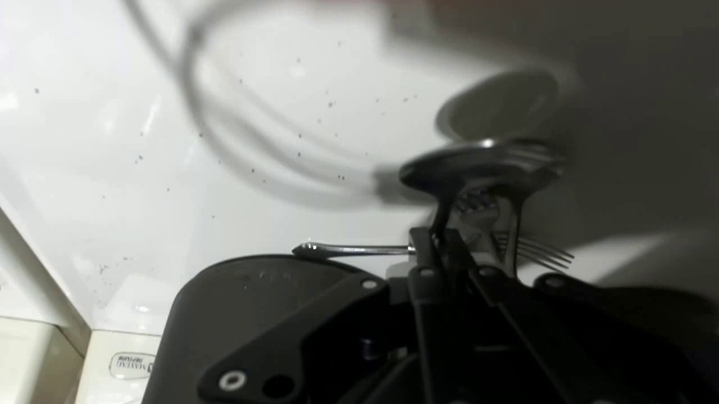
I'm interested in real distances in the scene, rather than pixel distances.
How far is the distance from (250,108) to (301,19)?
51mm

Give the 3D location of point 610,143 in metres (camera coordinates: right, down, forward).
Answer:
(0.120, -0.030, 0.199)

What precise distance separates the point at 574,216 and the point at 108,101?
0.845 feet

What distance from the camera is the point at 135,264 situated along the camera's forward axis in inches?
12.45

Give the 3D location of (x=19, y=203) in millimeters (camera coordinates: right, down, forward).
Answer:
(-216, 0, 260)

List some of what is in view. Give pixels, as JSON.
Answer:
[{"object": "bowl", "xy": [432, 170]}]

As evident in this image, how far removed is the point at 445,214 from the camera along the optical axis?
167 millimetres

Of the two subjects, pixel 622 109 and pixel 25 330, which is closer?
pixel 622 109

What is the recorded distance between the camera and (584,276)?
0.309 m

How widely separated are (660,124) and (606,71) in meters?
0.047

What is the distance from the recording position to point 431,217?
0.824 feet

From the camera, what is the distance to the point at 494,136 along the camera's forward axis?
198 mm

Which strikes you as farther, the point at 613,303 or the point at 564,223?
the point at 564,223

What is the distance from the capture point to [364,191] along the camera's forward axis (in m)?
0.235

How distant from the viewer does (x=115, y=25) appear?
0.163 meters

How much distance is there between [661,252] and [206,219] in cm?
30.1

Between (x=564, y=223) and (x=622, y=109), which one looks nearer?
(x=622, y=109)

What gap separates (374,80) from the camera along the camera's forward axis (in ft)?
0.579
